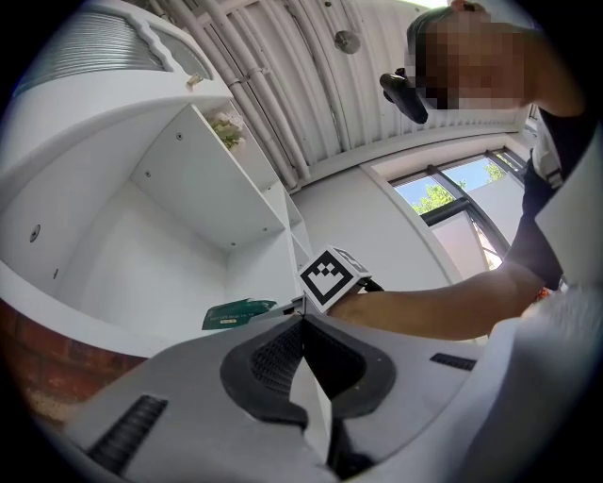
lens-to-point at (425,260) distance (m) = 0.8
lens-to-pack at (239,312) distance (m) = 0.2
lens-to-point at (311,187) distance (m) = 1.7
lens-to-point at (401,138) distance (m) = 1.4
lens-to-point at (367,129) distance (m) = 1.4
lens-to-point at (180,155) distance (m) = 0.2
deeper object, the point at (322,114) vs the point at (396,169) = point at (396,169)
